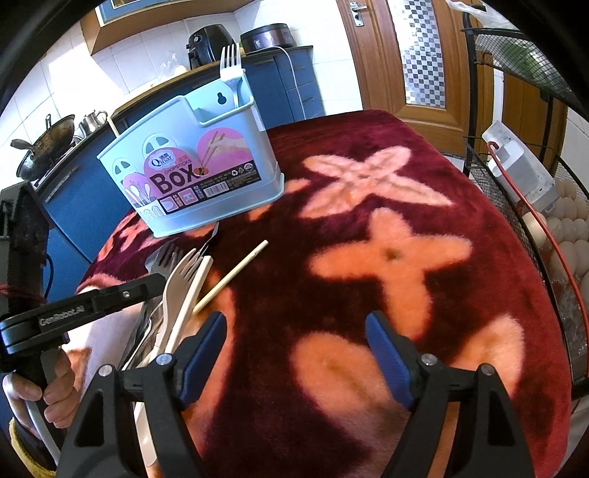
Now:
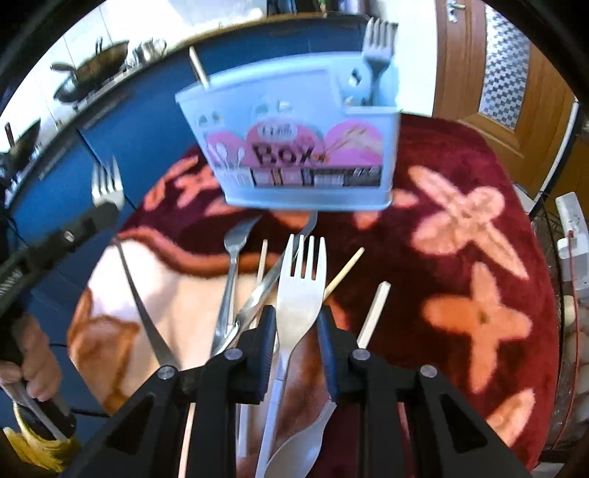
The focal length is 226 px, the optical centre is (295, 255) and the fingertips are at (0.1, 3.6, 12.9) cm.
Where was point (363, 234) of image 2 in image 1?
[252, 224]
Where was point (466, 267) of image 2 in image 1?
[362, 216]
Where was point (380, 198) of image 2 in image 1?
[268, 190]
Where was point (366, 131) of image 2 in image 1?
[225, 134]
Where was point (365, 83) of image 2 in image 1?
[230, 100]
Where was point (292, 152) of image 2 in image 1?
[179, 174]
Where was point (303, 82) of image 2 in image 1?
[168, 114]
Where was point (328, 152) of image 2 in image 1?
[204, 163]
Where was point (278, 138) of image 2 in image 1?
[164, 166]
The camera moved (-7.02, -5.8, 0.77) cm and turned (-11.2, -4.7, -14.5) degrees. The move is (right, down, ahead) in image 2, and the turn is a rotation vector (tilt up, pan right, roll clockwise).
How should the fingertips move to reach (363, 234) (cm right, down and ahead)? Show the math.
Match in image 1: (252, 224)
Lens distortion: small
With the camera's turn undone = (252, 224) rotated by (11.2, 4.7, 14.5) degrees = (284, 170)
Shift in x = 284 - 363 = -79 px
Pixels from centre = 284 - 295 = -11 px
Depth = (focal length × move right - pixels from centre × move ahead) / shift = (226 × (-7.02) - (-11) × 0.77) / (-79) = (-1586.52 - (-8.47)) / (-79) = -1578.05 / (-79) = 20.0 cm
Right of the camera ≈ 6.2 cm
Down from the camera ≈ -2.0 cm
From the fingertips = (right, down, depth) - fingertips = (6.2, -2.0, 20.0) - (0.1, 3.6, 12.9) = (6.1, -5.6, 7.1) cm
Between the fingers? no
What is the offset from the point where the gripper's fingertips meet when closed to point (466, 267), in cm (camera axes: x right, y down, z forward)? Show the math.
Match in image 1: (362, 216)
Lens distortion: noticeable, but triangulation still works here
With the camera's turn undone = (362, 216) rotated by (11.2, 4.7, 14.5) degrees = (401, 189)
Shift in y = 189 - 267 = -78 px
Pixels from centre = 189 - 255 = -66 px
Depth = (focal length × move down - pixels from centre × move ahead) / shift = (226 × (-5.8) - (-66) × 0.77) / (-78) = (-1310.8 - (-50.82)) / (-78) = -1259.98 / (-78) = 16.2 cm
Right of the camera ≈ 15.6 cm
Down from the camera ≈ 1.1 cm
From the fingertips = (right, down, depth) - fingertips = (15.6, 1.1, 16.2) - (0.1, 3.6, 12.9) = (15.5, -2.5, 3.3) cm
Between the fingers? no
